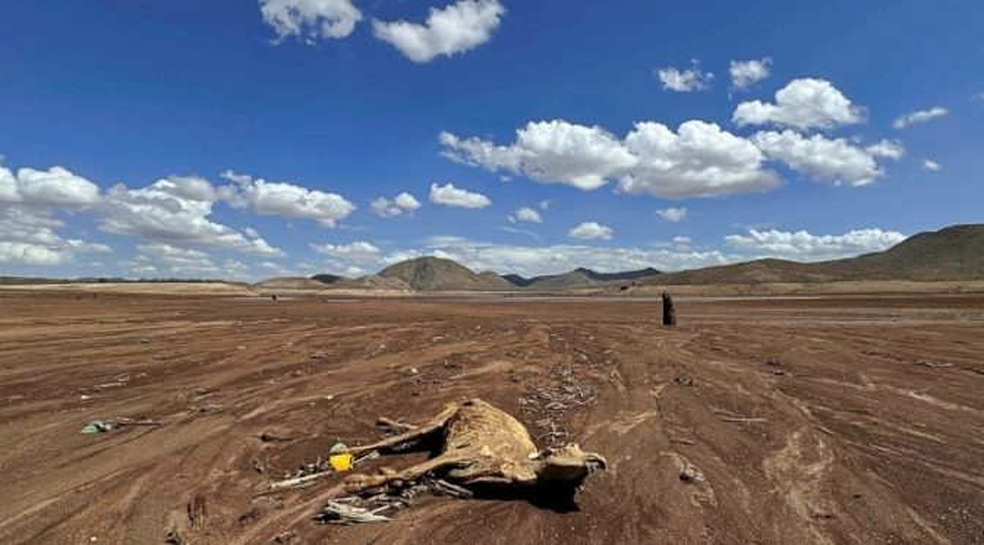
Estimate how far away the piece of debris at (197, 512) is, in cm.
629.9
